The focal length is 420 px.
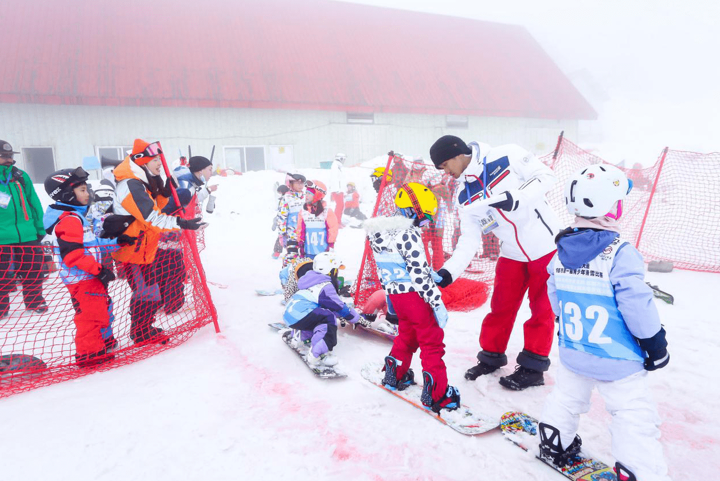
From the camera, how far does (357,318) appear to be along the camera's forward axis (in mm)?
4571

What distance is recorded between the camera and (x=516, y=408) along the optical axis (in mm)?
3264

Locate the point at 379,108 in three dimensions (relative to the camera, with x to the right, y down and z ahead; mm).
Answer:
(878, -5867, 18668)

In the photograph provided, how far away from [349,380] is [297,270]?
53.9 inches

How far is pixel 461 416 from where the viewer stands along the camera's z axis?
3082mm

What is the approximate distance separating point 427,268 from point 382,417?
118 cm

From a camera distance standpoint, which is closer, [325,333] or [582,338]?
[582,338]

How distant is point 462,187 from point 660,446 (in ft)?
7.11

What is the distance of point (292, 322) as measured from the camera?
13.3ft

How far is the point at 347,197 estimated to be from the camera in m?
14.1

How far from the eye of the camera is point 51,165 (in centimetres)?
1508

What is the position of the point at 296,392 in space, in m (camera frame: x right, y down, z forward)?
(-0.54, 1.30, 3.60)

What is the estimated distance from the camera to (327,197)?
1459cm

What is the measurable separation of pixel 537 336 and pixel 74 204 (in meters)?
4.40

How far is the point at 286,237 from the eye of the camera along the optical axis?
21.9ft

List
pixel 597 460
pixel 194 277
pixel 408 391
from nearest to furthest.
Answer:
pixel 597 460 < pixel 408 391 < pixel 194 277

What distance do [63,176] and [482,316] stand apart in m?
4.86

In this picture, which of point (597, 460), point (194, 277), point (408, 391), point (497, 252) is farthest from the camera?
point (497, 252)

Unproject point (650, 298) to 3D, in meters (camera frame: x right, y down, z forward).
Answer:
(1.48, 0.29, 2.15)

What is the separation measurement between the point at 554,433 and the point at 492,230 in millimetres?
1583

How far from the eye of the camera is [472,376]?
3.70 m

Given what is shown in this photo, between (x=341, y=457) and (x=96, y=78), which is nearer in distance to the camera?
(x=341, y=457)
